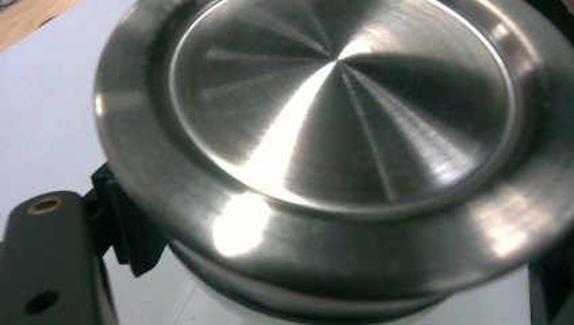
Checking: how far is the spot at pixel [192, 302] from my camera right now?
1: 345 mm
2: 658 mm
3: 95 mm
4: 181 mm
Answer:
4: 181 mm
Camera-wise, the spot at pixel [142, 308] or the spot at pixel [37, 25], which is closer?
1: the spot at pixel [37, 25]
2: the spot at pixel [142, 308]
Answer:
2: the spot at pixel [142, 308]
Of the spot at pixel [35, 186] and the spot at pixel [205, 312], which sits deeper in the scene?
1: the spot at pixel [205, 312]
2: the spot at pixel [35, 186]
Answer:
2: the spot at pixel [35, 186]
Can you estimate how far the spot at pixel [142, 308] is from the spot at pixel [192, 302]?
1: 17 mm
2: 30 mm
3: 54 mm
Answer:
2: 30 mm
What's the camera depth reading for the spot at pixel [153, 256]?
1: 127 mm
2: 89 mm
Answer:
2: 89 mm
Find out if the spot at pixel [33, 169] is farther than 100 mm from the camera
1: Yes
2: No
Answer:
1: Yes
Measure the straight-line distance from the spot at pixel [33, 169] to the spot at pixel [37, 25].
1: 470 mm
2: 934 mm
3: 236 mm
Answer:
3: 236 mm
